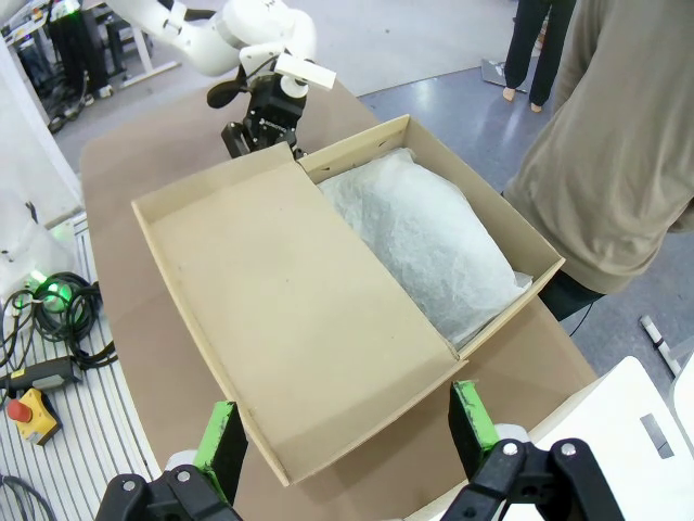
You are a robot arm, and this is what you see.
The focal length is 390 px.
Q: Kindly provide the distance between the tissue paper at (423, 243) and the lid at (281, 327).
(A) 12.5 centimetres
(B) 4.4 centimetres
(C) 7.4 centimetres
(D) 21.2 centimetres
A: D
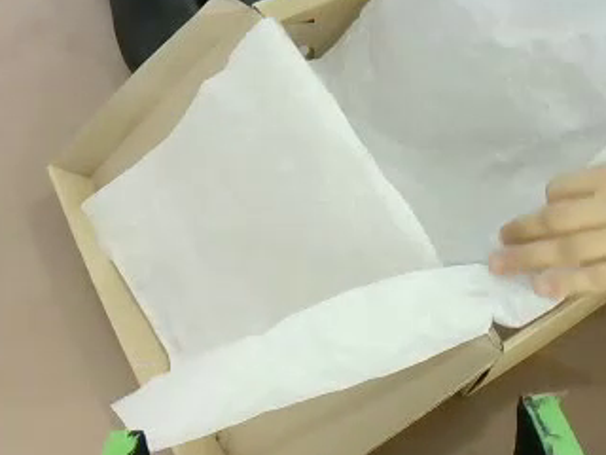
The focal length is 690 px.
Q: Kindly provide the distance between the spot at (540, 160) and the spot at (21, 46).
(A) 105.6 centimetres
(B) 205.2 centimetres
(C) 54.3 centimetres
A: C
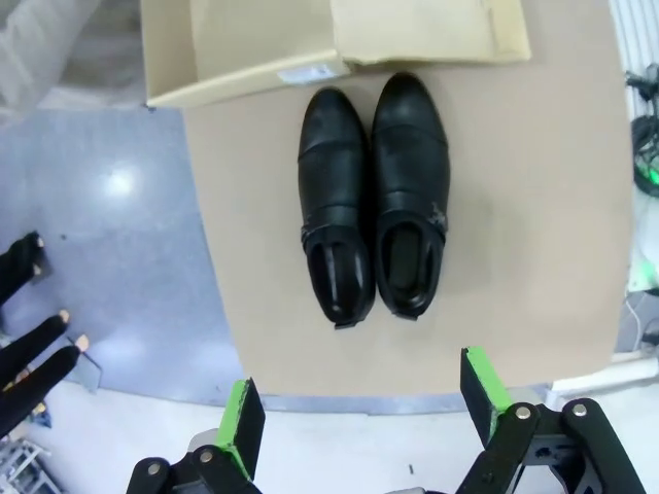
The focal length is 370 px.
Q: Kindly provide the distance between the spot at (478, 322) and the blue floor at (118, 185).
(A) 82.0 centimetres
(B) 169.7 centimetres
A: B
